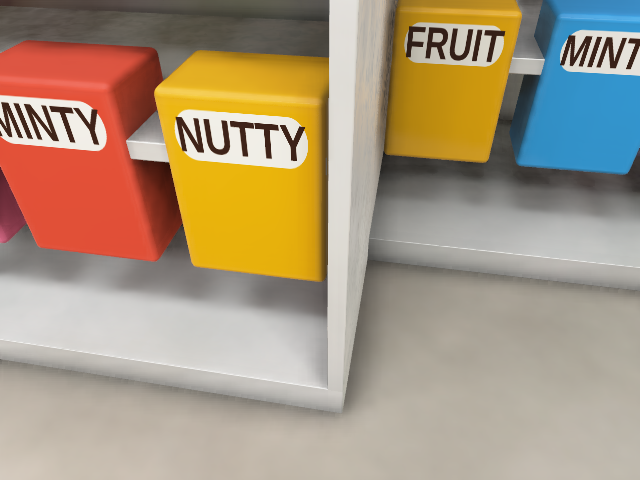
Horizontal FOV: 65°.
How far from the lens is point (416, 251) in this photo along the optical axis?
841mm

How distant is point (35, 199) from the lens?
56.5cm

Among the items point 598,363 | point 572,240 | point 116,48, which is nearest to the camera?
point 116,48

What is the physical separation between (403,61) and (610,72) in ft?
0.875

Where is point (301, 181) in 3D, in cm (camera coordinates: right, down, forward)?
(-1.8, -5.6, 48.6)

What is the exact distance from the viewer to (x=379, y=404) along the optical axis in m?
0.655

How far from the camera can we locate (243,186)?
50.2cm

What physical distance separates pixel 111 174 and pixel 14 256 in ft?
1.337

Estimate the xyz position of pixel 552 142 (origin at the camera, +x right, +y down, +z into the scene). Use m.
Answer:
(0.335, -0.141, 0.728)

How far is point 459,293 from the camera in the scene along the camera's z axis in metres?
0.809

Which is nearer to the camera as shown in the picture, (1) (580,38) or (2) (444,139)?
(1) (580,38)

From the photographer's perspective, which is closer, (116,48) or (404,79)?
(116,48)

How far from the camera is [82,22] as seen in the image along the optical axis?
0.801 meters

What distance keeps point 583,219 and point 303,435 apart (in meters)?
0.608

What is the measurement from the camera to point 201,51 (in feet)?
1.724

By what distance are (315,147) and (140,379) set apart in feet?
1.386

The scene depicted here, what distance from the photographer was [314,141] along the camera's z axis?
0.456m

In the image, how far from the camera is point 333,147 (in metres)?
0.405

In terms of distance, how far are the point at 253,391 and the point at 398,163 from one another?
57.0 centimetres

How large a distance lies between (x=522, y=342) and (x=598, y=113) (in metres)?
0.336

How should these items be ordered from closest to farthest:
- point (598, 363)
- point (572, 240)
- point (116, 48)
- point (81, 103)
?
point (81, 103) < point (116, 48) < point (598, 363) < point (572, 240)

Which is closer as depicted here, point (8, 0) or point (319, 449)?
point (319, 449)

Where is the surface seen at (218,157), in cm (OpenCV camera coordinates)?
(-9.8, -7.9, 48.5)
